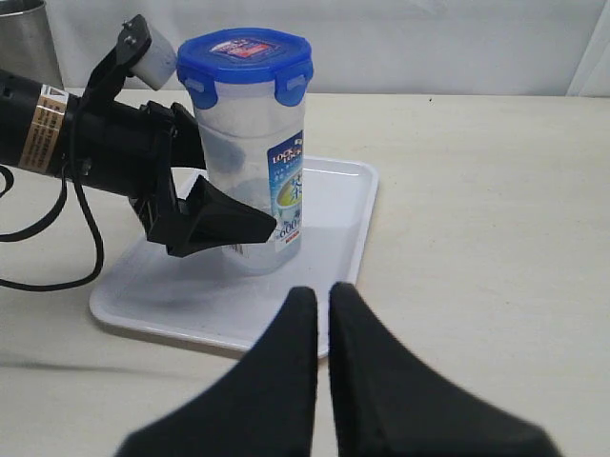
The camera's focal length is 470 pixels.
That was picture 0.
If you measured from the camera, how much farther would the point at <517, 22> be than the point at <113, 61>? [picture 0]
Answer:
37.2 centimeters
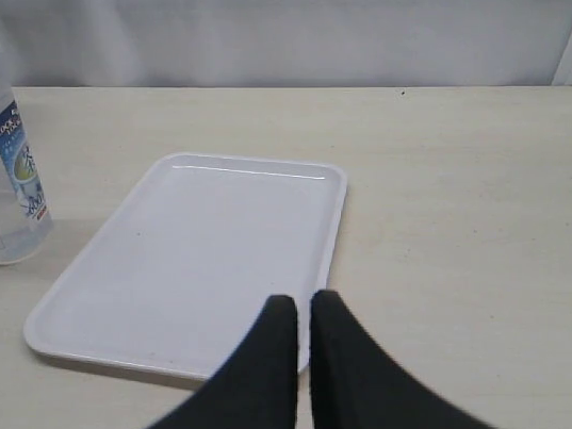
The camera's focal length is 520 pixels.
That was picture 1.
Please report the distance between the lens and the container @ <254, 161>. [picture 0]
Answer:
30.7 centimeters
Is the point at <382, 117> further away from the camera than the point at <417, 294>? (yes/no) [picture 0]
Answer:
yes
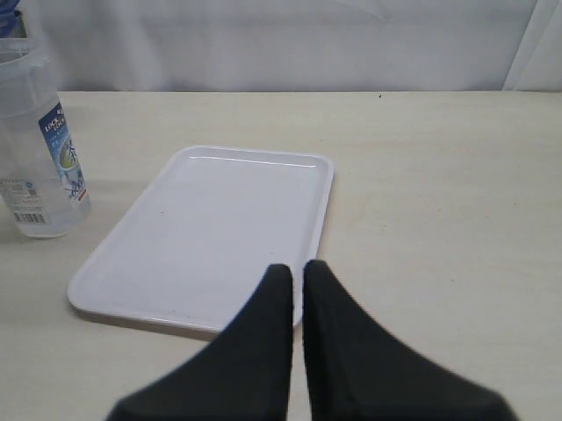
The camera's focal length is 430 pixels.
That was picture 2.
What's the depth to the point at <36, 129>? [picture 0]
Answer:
27.0 centimeters
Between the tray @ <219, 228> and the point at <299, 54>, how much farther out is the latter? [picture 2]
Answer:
25.7 centimeters
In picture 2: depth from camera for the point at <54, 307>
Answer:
35.4 centimeters
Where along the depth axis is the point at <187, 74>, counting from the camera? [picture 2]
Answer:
72.2 centimeters
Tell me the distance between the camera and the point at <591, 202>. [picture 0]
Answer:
48.1 centimeters
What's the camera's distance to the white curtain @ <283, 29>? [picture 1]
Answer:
67.4 centimeters
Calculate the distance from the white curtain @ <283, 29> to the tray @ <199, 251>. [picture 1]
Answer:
36.9 centimeters
